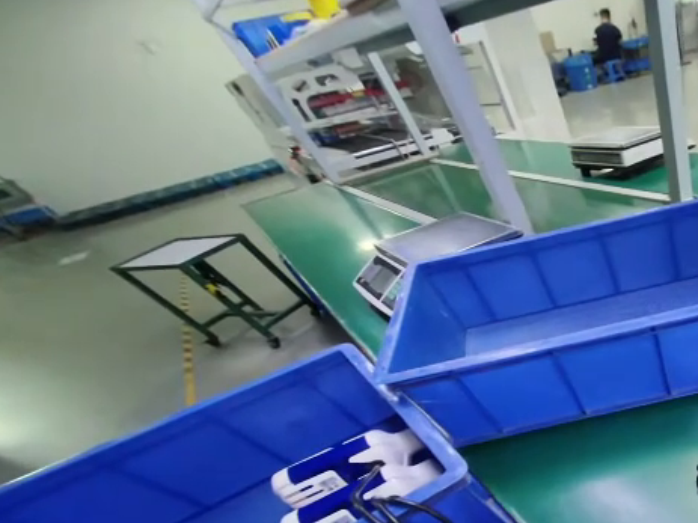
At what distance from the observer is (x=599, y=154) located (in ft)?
4.668

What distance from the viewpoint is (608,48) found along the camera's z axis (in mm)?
6607

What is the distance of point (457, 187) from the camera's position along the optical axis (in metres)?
2.555

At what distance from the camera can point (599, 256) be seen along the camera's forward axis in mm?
704

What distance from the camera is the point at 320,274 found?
1.459 metres

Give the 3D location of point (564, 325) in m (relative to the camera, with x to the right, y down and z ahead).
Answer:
(0.313, 0.112, 0.758)

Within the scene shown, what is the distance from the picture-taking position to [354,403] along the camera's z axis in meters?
0.720

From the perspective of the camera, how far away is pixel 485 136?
906 millimetres

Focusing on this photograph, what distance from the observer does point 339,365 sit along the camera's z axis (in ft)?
2.299

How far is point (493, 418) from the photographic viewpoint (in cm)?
53.0
